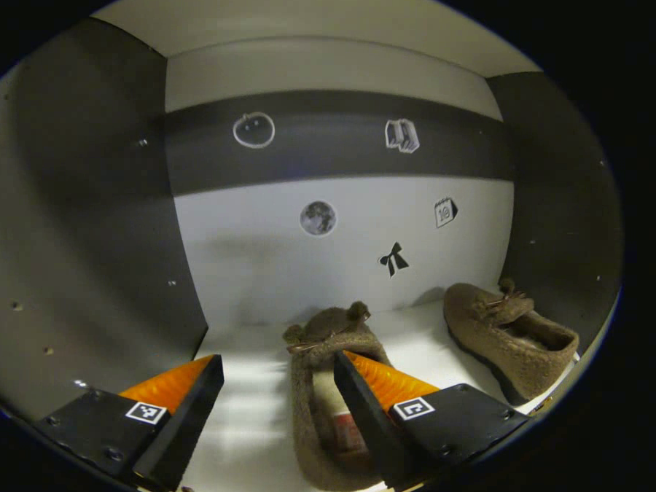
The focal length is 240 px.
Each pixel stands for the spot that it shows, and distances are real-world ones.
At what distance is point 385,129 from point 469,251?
0.222m

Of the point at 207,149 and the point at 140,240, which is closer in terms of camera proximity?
the point at 140,240

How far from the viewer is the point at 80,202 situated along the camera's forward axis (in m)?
0.073

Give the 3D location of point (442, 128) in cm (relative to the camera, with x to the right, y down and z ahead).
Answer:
(15.4, -16.1, 23.1)

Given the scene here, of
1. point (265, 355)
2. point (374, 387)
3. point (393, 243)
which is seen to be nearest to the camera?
point (374, 387)

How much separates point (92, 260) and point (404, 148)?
11.85 inches

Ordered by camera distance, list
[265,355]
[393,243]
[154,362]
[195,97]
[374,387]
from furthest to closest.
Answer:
[393,243], [265,355], [195,97], [154,362], [374,387]

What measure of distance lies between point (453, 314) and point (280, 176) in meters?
0.266

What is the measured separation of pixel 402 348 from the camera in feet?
0.796

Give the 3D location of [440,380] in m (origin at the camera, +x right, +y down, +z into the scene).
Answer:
(0.130, 0.154, 0.185)

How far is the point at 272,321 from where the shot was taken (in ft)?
0.922

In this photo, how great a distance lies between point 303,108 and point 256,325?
0.983 feet

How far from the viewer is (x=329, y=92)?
0.195 metres

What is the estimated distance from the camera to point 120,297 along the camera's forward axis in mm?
109

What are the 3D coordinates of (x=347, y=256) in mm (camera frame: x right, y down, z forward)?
(22, 14, 264)

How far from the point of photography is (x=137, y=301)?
0.421 feet

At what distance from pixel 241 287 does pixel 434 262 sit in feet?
0.824

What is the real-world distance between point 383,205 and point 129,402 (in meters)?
0.274

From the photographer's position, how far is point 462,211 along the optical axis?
273mm

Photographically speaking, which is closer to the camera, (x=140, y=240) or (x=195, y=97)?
(x=140, y=240)

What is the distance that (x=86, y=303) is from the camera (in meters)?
0.073

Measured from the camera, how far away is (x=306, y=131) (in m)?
0.208

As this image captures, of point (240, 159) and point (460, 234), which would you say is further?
point (460, 234)
